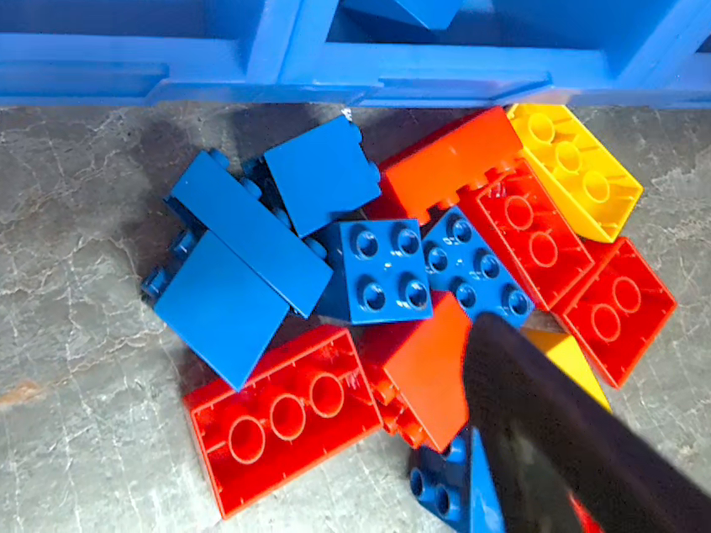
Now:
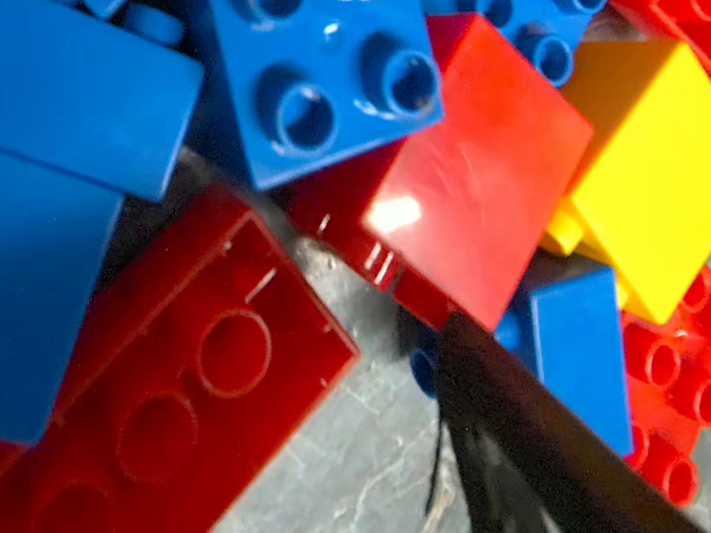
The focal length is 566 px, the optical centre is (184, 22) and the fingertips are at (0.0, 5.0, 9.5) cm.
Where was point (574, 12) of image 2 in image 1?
[511, 312]
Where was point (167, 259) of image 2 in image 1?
[303, 341]
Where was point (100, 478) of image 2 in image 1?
[260, 422]
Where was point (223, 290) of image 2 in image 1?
[326, 363]
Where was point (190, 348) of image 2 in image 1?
[307, 383]
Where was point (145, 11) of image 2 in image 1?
[314, 241]
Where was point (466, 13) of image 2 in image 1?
[450, 292]
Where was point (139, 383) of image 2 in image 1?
[283, 388]
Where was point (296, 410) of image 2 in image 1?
[349, 435]
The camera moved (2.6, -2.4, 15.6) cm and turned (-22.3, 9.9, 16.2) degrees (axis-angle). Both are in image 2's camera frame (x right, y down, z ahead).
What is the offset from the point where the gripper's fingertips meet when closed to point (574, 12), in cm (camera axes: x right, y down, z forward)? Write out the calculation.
Same point in image 1: (511, 312)
Lens distortion: small
Corrected for the turn = (511, 312) rotated by (22.3, -9.9, -16.2) degrees = (400, -11)
Shift in x = 400 − 574 = -174 px
Pixels from centre = 400 − 184 = 216 px
Depth = (focal length × move right − pixels from centre × move ahead) / shift = (566 × 2.6 − 216 × 15.6) / (-174) = (1471.6 − 3369.6) / (-174) = -1898 / (-174) = 10.9 cm
Right of the camera = (x − centre x) × depth / focal length = (574 − 184) × 10.9 / 566 = 7.5 cm
Down from the camera = (y − centre y) × depth / focal length = (12 − 22) × 10.9 / 566 = -0.2 cm
Offset = (right, down, depth) − fingertips = (7.5, -0.2, 10.9) − (0.0, 5.0, 9.5) = (7.5, -5.2, 1.4) cm
Would closing now pinch that exact spot? no
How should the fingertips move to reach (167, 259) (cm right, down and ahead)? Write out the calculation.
Same point in image 1: (303, 341)
Lens distortion: small, but non-square pixels can throw off triangulation
Depth by eye ≈ 9.4 cm
Right of the camera ≈ -0.3 cm
Down from the camera ≈ 3.7 cm
Offset = (right, down, depth) − fingertips = (-0.3, 3.7, 9.4) − (0.0, 5.0, 9.5) = (-0.3, -1.3, -0.1) cm
Would closing now pinch that exact spot? maybe
